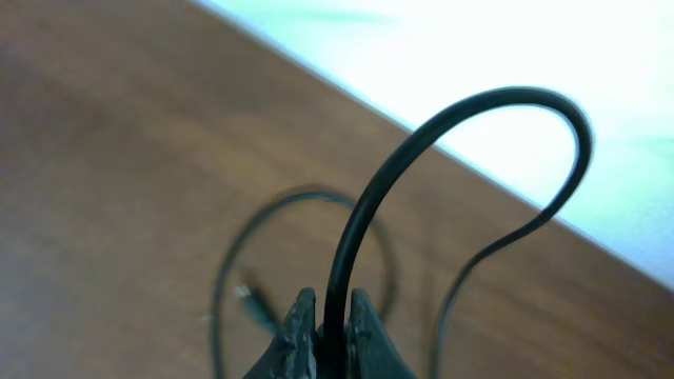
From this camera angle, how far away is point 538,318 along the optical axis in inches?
12.77

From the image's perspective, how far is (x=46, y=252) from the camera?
26.0 cm

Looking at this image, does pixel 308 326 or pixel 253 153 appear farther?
pixel 253 153

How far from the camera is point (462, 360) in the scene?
29.8 cm

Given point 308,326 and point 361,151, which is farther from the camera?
point 361,151

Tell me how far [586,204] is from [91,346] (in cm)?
43.9

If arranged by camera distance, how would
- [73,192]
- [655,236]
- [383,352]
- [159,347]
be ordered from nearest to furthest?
1. [383,352]
2. [159,347]
3. [73,192]
4. [655,236]

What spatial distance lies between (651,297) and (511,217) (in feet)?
0.567

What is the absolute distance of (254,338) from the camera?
0.889 feet

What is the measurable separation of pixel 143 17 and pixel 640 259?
0.561 meters

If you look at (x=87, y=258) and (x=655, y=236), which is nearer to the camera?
(x=87, y=258)

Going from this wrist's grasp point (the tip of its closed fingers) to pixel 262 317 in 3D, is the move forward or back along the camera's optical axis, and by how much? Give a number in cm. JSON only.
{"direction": "forward", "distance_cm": 18.2}

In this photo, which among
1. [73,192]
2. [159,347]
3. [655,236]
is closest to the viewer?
[159,347]

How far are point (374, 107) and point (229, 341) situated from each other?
25.6 centimetres

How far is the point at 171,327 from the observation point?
0.858 feet

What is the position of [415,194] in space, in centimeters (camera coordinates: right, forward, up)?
(8.0, 33.8, -0.6)

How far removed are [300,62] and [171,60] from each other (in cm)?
12.6

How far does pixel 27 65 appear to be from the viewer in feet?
0.986

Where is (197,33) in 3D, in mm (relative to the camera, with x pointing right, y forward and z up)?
(-138, 344, 157)

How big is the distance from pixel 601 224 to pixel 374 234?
0.230 metres

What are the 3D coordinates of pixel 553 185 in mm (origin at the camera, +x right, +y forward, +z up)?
(212, 328, 2)

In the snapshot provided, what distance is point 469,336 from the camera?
12.04 inches

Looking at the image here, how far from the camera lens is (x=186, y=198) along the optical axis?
294 millimetres

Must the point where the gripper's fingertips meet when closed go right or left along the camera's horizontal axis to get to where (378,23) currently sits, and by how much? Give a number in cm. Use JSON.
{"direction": "right", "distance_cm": 3.8}

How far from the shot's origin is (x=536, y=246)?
347mm

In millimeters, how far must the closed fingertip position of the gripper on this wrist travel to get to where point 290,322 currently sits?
25

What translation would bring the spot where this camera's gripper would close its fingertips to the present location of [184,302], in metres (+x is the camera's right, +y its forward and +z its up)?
(-0.118, 0.174, -0.056)
